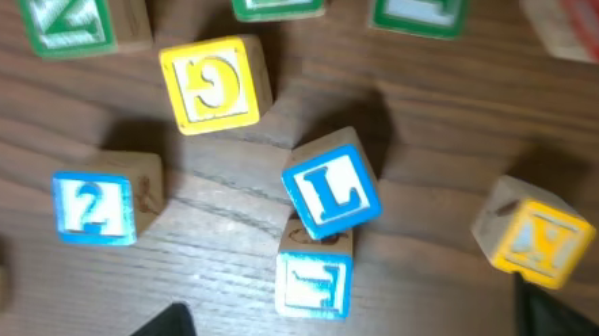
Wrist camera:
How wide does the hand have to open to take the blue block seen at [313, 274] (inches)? 1.2 in.
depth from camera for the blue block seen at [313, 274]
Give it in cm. 17.5 cm.
